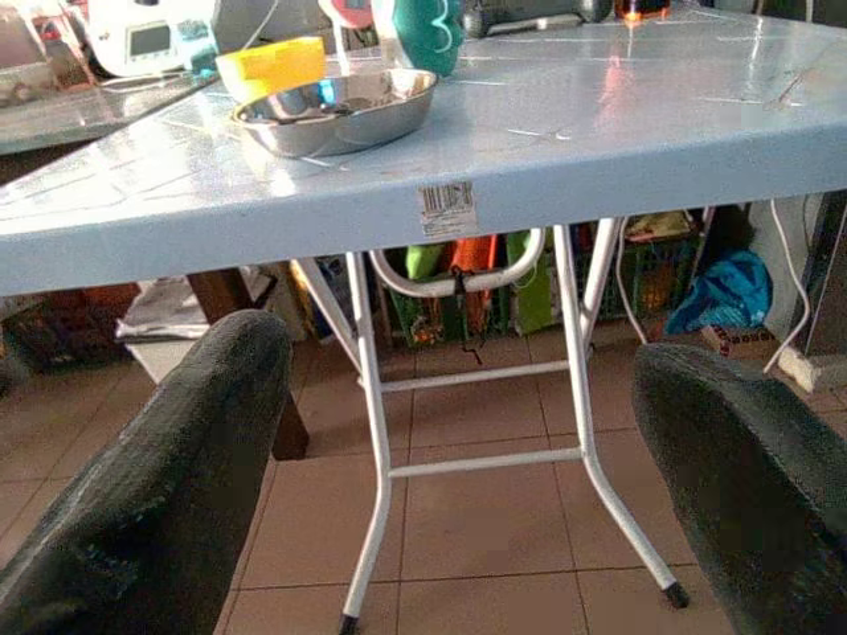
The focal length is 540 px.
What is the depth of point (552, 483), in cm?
96.2
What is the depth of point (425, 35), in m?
0.502
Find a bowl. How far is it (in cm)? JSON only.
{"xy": [301, 131], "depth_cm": 35.5}
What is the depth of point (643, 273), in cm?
117.7
